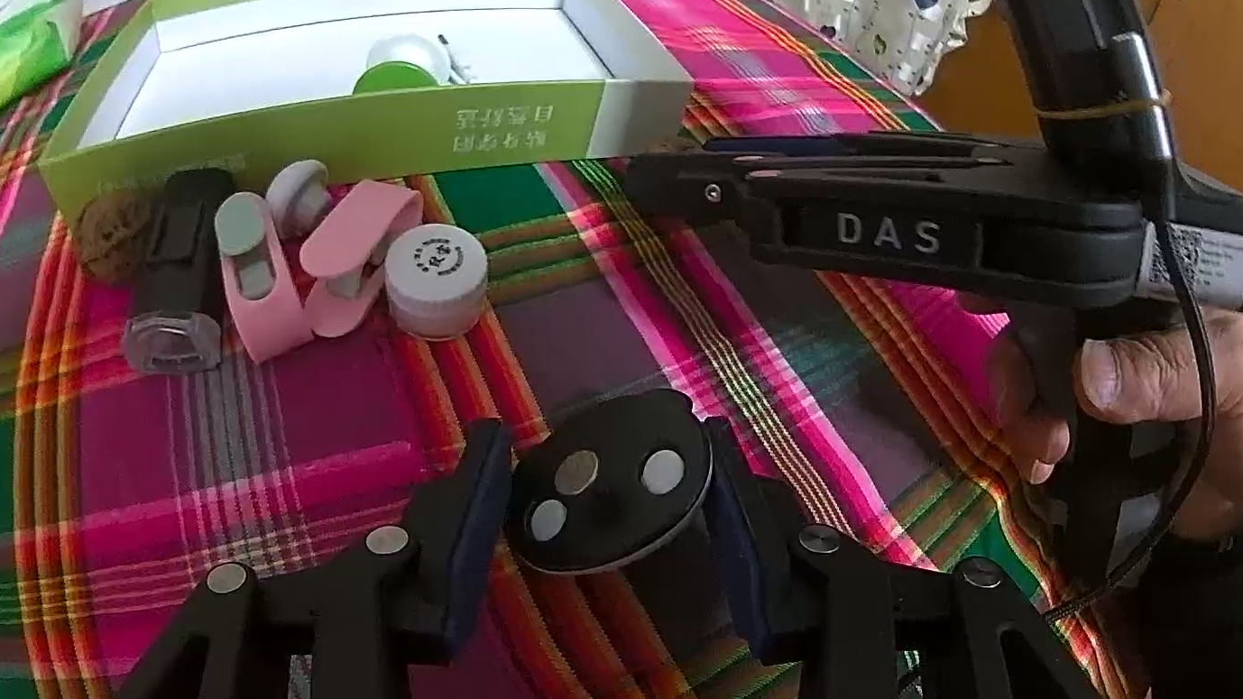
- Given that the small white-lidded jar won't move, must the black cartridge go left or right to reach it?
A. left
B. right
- B
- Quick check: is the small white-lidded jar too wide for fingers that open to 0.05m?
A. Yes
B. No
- B
